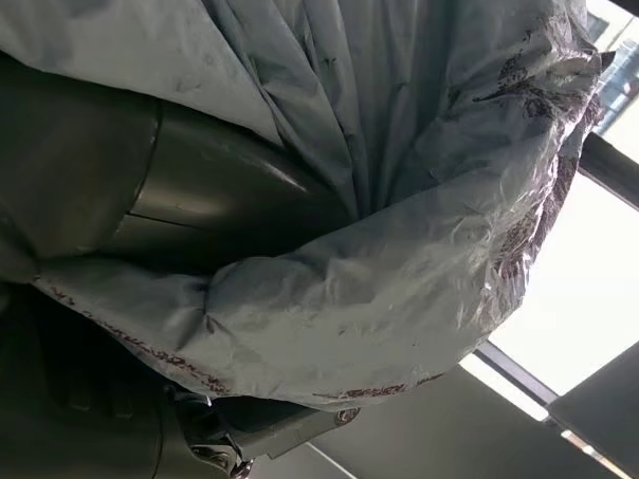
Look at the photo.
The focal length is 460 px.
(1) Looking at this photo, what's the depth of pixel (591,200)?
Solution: roughly 245 centimetres
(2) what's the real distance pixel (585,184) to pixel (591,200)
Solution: roughly 9 centimetres
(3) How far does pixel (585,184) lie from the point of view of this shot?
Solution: roughly 245 centimetres
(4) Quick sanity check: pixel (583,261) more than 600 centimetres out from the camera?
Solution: nope
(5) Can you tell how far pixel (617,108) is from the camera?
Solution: roughly 230 centimetres
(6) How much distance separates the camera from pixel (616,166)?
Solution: roughly 235 centimetres
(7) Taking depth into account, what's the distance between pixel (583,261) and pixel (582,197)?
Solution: roughly 37 centimetres
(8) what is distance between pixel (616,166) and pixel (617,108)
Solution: roughly 30 centimetres
